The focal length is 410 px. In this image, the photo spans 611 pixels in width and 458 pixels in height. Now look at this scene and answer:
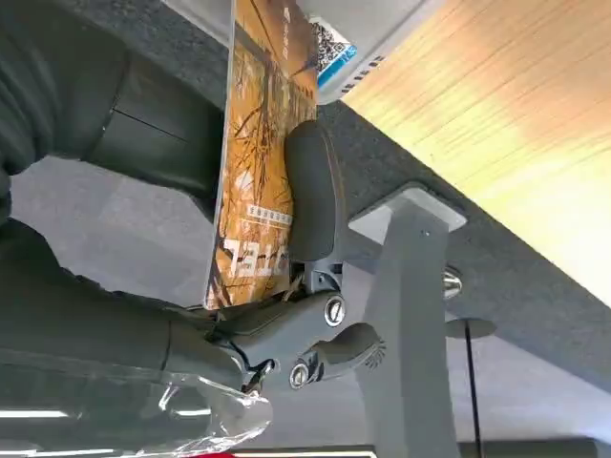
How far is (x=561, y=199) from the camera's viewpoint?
0.234m

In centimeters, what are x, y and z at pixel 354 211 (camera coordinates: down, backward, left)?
(-6.5, -153.2, -18.1)

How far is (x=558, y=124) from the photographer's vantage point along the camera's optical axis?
19.4cm

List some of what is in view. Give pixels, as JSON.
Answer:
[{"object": "orange-brown printed card", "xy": [262, 143]}]

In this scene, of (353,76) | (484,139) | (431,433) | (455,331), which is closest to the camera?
(353,76)

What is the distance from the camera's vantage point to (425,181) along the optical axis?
137.2 cm

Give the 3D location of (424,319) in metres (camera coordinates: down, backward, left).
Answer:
(0.268, -1.228, -0.351)

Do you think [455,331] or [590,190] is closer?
[590,190]

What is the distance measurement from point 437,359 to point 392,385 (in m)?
0.181

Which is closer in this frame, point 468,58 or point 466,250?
point 468,58

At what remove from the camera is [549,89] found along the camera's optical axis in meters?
0.180

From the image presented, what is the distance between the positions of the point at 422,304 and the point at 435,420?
12.56 inches

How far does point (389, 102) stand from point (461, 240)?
151.9cm

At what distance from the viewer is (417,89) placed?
185 mm

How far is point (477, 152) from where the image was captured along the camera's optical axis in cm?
21.3

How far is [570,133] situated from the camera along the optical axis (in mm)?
197

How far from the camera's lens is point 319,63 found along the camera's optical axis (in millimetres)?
144

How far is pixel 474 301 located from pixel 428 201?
0.902 metres
